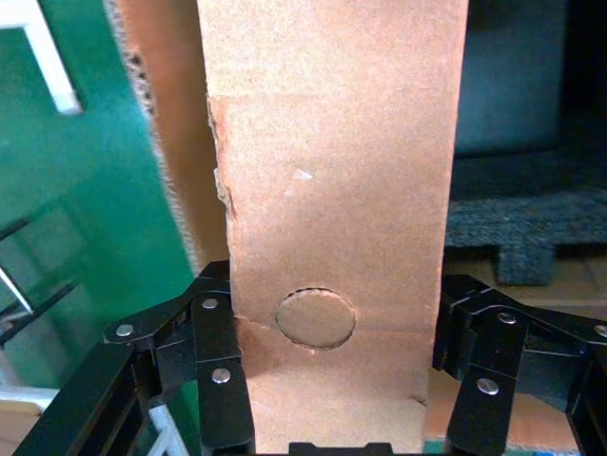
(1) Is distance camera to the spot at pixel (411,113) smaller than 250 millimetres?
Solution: Yes.
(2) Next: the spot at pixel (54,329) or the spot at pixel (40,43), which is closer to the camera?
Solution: The spot at pixel (40,43).
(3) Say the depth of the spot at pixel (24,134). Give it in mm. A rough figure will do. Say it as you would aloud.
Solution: One thousand one hundred eighty-nine millimetres.
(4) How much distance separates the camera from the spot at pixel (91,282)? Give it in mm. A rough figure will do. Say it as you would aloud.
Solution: One thousand three hundred eighty-nine millimetres.
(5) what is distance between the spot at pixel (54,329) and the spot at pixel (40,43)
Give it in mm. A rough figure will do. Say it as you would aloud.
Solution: Nine hundred thirty-seven millimetres.
